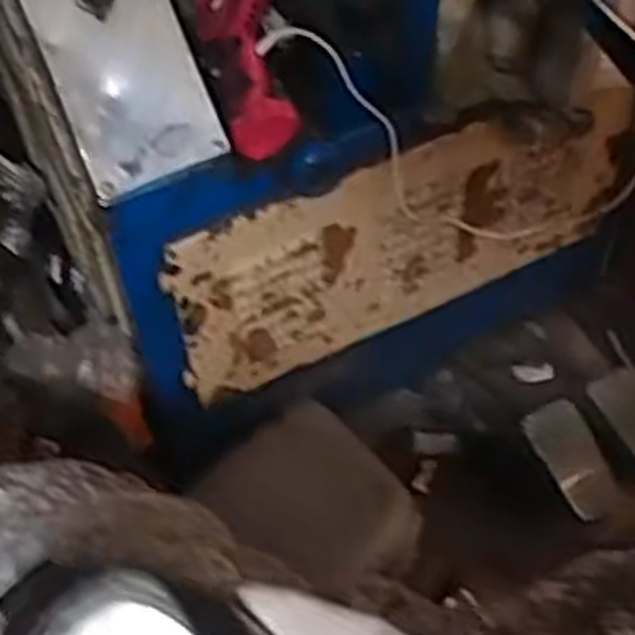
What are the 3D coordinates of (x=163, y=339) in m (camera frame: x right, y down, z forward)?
(-0.165, 0.023, 1.074)

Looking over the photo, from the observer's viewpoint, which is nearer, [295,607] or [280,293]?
[295,607]

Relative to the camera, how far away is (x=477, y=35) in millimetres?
979

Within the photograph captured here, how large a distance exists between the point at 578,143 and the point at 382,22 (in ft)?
1.061

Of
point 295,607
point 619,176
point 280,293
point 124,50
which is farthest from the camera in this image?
point 619,176

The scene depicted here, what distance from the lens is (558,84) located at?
40.28 inches

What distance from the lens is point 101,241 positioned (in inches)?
38.03

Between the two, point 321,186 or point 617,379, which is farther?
point 617,379

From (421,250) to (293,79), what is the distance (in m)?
0.269

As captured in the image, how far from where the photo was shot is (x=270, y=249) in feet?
3.301

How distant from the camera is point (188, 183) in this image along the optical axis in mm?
875

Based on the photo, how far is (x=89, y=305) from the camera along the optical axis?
44.92 inches

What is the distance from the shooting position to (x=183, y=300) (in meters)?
1.006

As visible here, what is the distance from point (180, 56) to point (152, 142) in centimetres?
8.7

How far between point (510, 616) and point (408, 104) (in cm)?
60.3

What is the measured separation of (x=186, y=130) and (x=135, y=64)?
2.94 inches

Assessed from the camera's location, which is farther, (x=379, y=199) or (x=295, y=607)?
(x=379, y=199)

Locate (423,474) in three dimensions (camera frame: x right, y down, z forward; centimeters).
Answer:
(14.2, 20.9, 142.3)

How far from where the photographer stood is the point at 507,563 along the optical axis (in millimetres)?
1317

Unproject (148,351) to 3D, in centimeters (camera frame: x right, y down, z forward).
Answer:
(-18.8, 3.6, 111.7)

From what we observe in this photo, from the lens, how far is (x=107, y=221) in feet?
2.923

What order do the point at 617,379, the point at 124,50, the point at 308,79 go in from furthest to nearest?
the point at 617,379 → the point at 308,79 → the point at 124,50

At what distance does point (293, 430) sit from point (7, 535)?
0.737 metres
